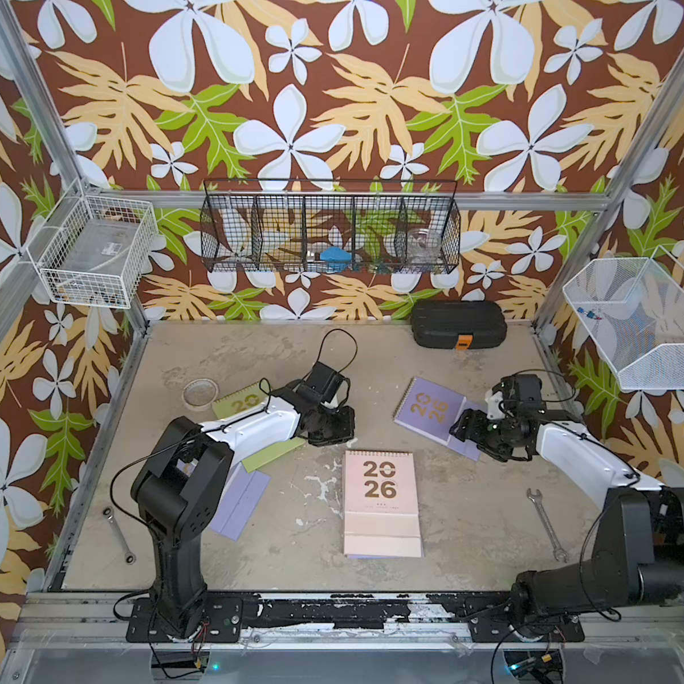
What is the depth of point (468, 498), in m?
0.910
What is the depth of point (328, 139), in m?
0.865
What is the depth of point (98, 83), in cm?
78.8
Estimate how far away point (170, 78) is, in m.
0.779
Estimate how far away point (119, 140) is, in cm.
86.8
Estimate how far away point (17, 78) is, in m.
0.755
